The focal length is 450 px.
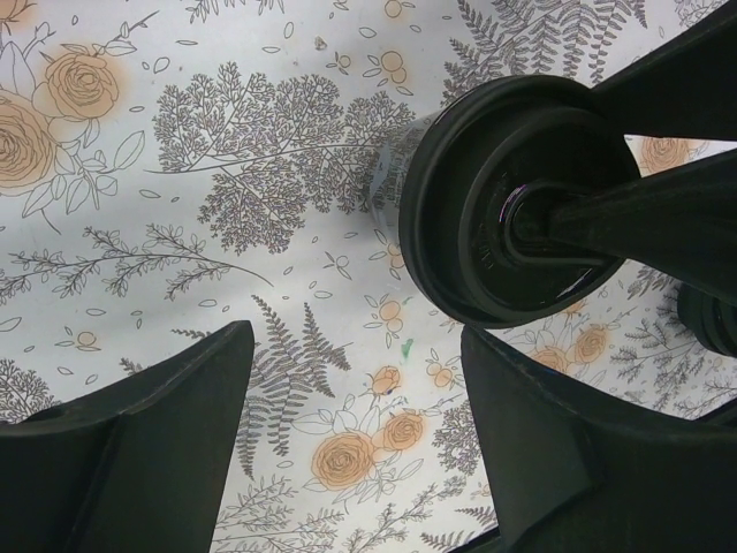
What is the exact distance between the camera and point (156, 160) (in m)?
0.21

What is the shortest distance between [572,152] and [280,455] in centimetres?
22.0

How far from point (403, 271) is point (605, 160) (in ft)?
0.42

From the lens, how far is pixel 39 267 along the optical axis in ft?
0.67

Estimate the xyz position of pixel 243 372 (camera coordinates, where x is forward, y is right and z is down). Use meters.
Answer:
(0.139, -0.036, 0.028)

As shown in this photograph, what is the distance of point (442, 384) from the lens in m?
0.29

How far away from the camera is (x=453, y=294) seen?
0.504 feet

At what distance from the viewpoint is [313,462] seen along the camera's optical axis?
0.27 metres

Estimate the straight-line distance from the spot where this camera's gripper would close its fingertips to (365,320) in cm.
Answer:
10.9

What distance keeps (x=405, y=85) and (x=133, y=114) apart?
13.2 centimetres

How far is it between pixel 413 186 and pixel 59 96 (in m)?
0.16

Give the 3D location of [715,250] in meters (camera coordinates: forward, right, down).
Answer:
(0.125, 0.100, -0.008)

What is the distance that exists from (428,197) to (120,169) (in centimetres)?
14.6

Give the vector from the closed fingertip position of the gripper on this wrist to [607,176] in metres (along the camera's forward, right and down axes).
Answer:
(0.004, 0.086, -0.053)

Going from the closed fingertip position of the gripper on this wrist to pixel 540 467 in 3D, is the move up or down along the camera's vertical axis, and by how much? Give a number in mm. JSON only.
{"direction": "down", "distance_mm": 17}

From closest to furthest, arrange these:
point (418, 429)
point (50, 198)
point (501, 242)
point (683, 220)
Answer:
point (683, 220), point (501, 242), point (50, 198), point (418, 429)

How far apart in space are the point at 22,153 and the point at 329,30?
0.15 m

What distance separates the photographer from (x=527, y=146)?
0.448 feet

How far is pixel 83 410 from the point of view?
76 millimetres

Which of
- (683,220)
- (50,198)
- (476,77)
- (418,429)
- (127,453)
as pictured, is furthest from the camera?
(418,429)

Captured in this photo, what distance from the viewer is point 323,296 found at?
0.811 feet

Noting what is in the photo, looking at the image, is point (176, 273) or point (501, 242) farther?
point (176, 273)

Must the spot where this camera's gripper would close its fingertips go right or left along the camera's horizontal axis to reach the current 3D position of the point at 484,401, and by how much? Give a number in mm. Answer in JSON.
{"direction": "right", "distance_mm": 35}

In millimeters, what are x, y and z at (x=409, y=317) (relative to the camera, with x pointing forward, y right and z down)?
(267, 29, 22)

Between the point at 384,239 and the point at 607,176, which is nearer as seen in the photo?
the point at 607,176

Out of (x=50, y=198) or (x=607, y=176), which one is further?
(x=50, y=198)

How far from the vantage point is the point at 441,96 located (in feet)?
0.78
